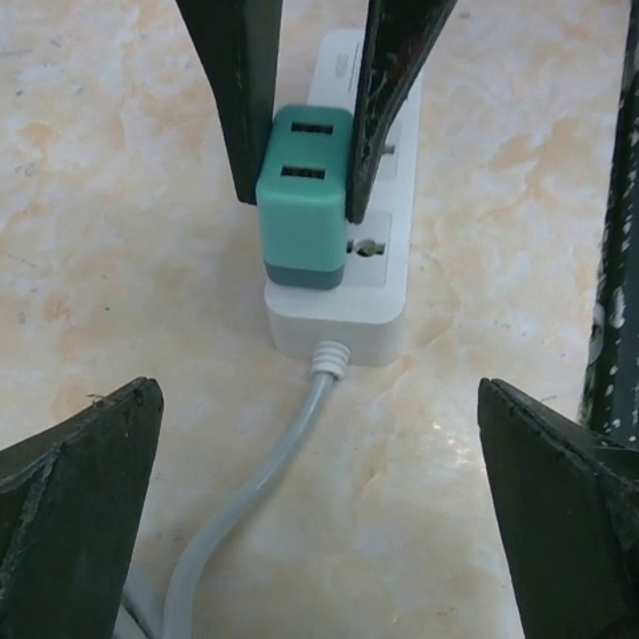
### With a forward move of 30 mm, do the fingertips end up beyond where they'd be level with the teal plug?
No.

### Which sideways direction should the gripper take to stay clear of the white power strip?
Left.

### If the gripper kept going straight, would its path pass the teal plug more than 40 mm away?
No.

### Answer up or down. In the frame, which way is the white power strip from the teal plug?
Down.

